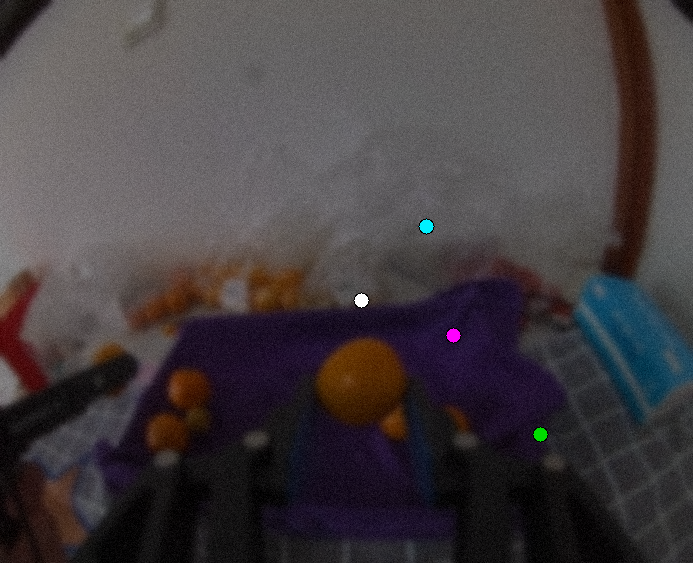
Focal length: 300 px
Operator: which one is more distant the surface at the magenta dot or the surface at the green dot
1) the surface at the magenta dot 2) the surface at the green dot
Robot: 1)
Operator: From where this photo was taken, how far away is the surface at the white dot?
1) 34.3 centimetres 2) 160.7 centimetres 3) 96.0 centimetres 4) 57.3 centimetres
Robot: 1)
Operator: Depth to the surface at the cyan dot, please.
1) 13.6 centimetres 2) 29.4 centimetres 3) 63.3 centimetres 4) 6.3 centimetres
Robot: 2)
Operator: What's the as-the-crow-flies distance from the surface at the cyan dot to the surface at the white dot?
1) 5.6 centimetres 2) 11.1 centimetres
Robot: 2)
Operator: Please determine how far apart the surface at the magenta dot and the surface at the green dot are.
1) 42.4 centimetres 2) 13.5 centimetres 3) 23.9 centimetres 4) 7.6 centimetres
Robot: 2)
